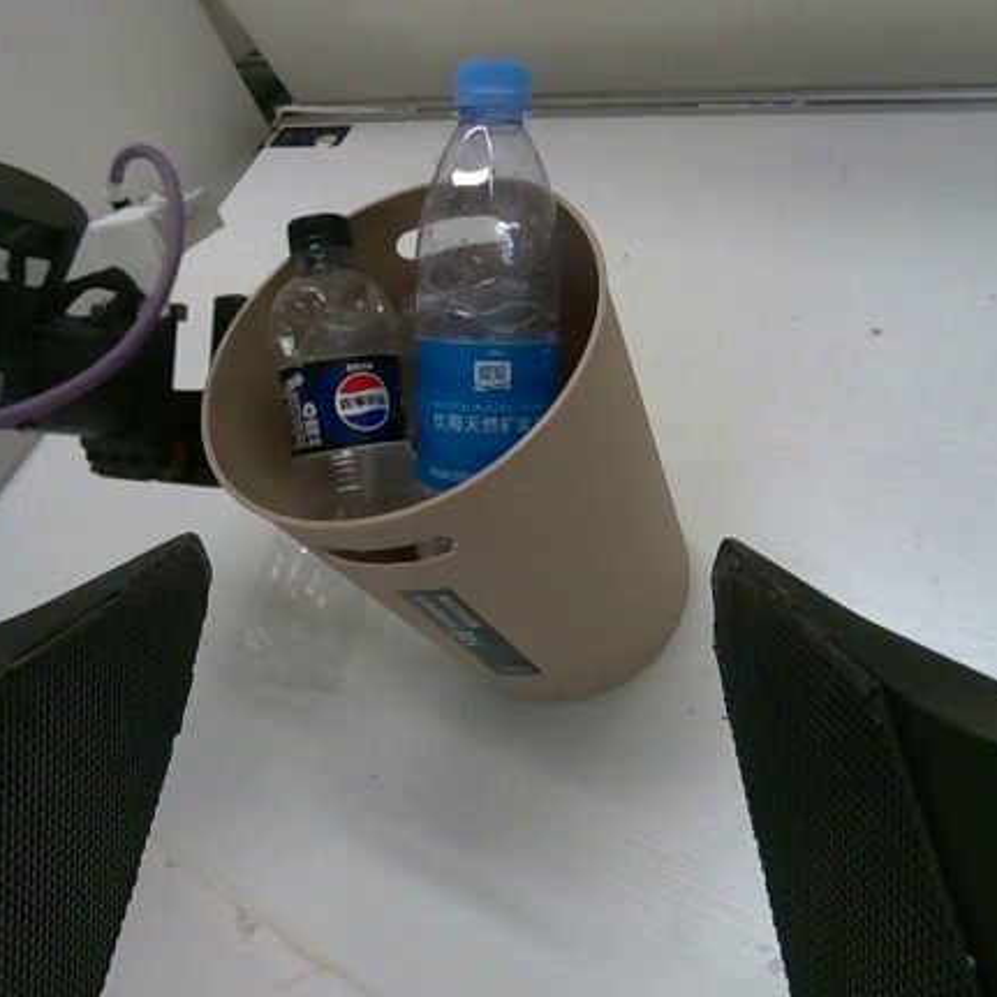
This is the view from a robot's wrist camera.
Counting only the direction the gripper points, the bottle near (486, 255) is ahead of the jaw tips by 22.2 cm.
The bin near (558, 579) is positioned to the gripper's right.
To line the gripper up with the bottle near (486, 255), it needs to move 0.1 cm right.
